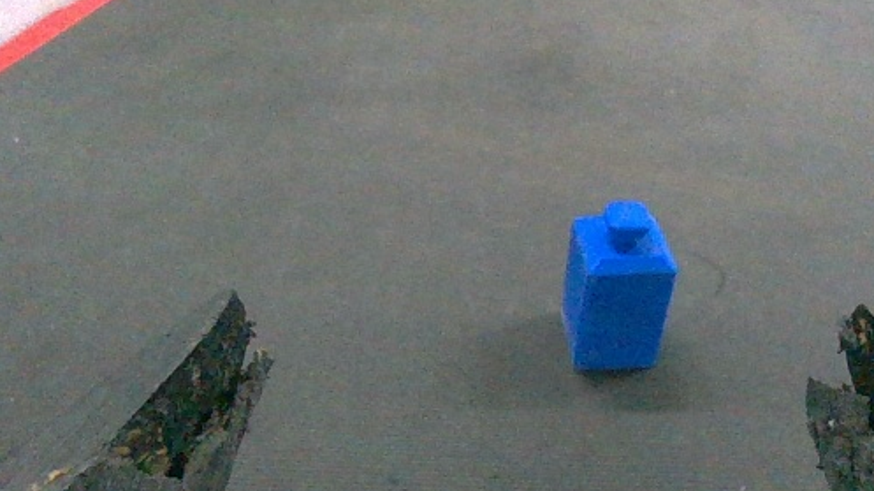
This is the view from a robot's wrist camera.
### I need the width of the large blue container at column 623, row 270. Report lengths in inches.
2.3 in

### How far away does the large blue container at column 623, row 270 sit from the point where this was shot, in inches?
13.7 in

